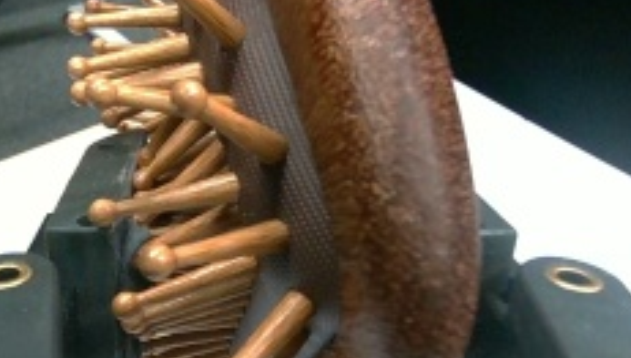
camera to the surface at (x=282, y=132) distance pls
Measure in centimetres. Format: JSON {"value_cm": 7.8}
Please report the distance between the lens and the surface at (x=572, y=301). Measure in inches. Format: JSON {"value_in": 3.0}
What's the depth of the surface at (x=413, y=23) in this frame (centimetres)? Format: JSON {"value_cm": 6.8}
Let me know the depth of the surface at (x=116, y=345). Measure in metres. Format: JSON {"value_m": 0.084}
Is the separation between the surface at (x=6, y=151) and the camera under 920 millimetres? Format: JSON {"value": false}
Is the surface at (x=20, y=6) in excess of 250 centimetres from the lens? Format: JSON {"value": false}
